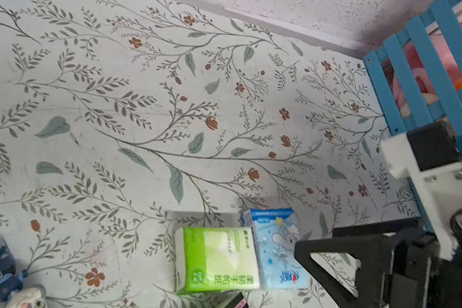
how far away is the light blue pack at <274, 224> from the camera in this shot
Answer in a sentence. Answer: The camera sees the light blue pack at <274, 224> at a depth of 0.342m.
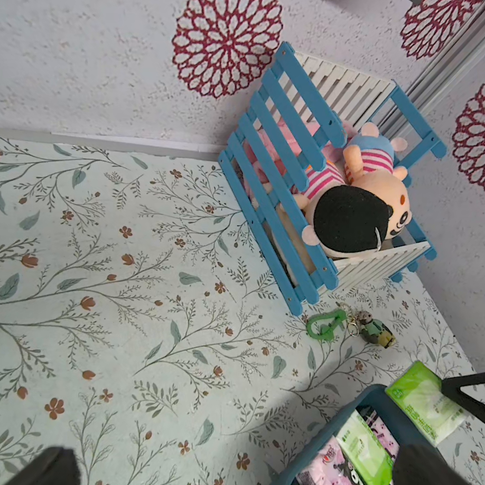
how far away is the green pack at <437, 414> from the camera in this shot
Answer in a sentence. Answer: The camera sees the green pack at <437, 414> at a depth of 0.412m.
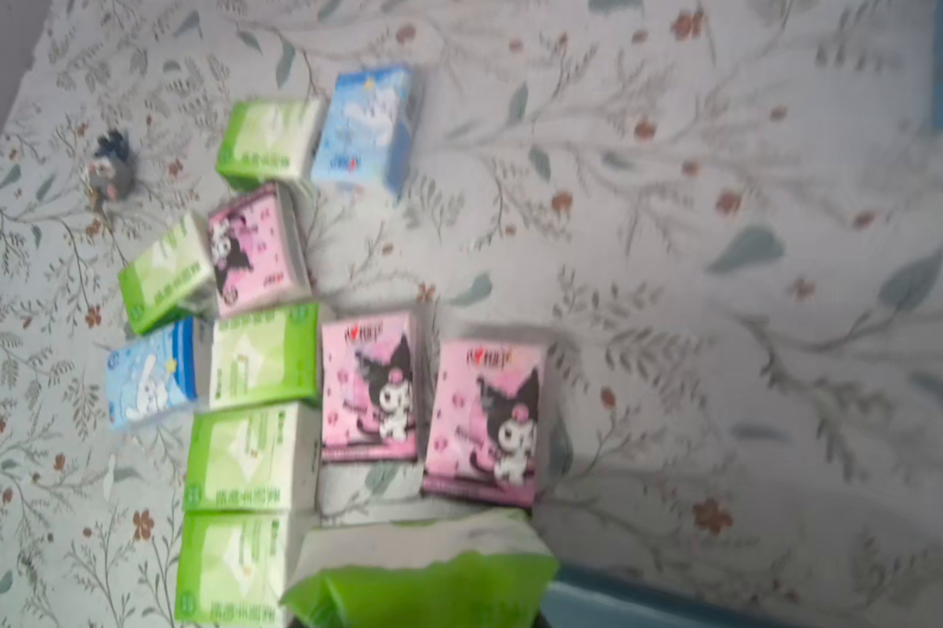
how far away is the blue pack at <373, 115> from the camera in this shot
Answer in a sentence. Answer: The camera sees the blue pack at <373, 115> at a depth of 0.291m.
